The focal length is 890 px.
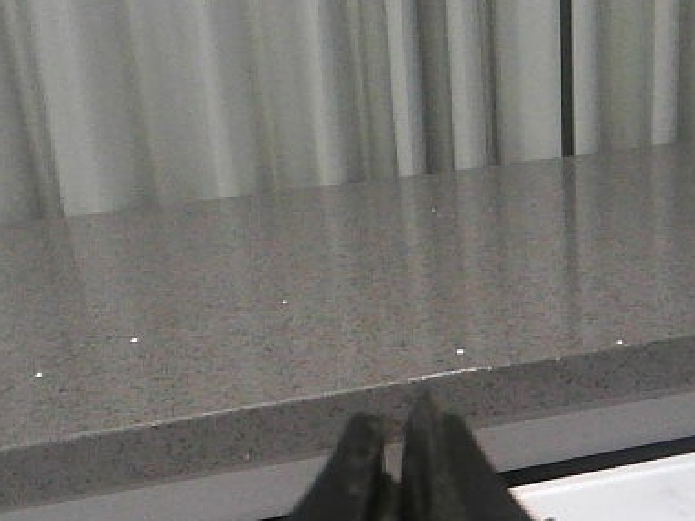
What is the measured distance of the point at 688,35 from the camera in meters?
1.27

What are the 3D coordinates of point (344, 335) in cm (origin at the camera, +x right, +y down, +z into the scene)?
(-0.2, 5.7, 68.4)

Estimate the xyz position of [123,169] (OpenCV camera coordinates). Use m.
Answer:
(-0.288, -0.118, 1.187)

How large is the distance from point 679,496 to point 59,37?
2.880 feet

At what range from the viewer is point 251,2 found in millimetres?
1175

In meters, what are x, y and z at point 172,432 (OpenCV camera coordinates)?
(-0.110, 0.109, 0.576)

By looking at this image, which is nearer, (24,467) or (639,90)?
(24,467)

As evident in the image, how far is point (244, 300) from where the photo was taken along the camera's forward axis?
78.5 centimetres

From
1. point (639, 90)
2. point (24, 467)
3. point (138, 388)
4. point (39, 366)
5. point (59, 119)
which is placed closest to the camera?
point (24, 467)

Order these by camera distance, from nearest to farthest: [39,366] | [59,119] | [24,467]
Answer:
[24,467], [39,366], [59,119]

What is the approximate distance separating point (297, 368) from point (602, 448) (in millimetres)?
228

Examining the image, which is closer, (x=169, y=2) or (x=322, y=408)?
(x=322, y=408)

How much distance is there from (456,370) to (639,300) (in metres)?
0.18

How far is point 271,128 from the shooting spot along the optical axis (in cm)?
122.7

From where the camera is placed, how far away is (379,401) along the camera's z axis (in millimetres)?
591

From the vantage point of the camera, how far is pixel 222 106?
117.1 centimetres

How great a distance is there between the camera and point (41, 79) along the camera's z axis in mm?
1137

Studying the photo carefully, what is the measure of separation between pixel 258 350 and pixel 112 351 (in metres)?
0.12

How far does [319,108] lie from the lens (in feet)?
3.91

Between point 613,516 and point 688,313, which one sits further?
point 688,313

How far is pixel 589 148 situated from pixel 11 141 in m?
0.78

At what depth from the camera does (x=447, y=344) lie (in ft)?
2.11

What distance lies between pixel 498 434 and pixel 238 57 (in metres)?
0.72
